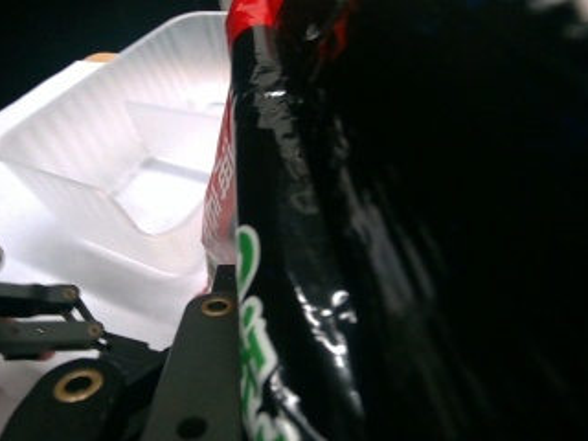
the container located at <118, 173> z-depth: 352 mm
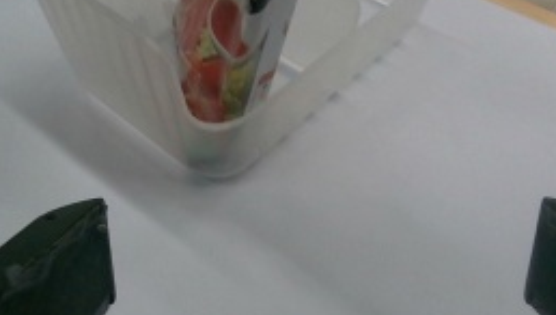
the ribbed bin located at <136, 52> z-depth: 198 mm
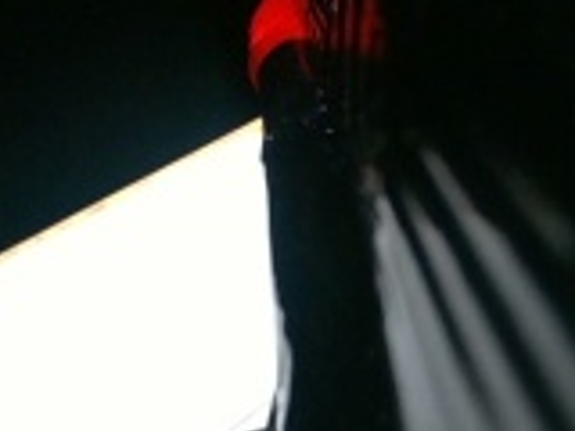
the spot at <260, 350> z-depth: 360 mm
